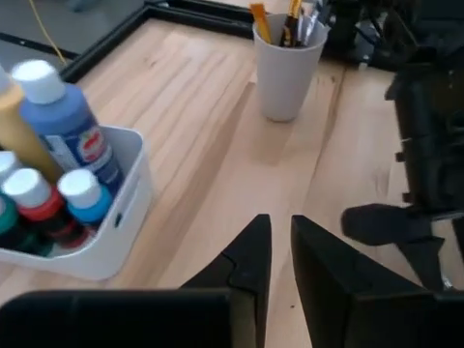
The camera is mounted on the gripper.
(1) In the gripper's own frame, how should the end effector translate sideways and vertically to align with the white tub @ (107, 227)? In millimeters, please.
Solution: left 132 mm / down 73 mm
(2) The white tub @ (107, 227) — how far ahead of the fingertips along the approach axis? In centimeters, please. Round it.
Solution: 13 cm
